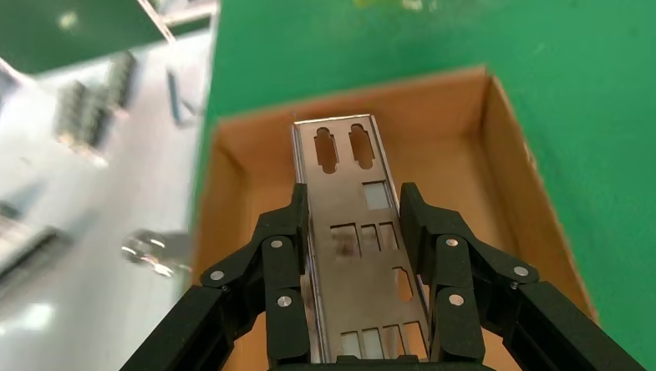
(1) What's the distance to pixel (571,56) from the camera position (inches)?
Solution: 12.0 inches
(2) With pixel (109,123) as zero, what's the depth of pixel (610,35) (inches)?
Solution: -8.9 inches
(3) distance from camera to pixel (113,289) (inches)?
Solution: 15.5 inches
